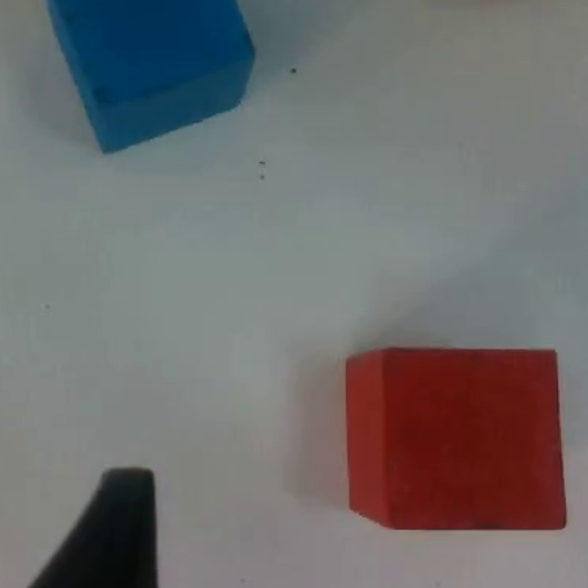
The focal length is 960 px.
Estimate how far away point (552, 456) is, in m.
0.261
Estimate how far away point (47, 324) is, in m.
0.315
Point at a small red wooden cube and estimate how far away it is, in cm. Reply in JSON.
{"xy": [455, 437], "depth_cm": 26.2}
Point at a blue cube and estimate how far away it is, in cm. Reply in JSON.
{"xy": [147, 25], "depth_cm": 27.9}
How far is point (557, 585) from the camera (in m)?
0.305
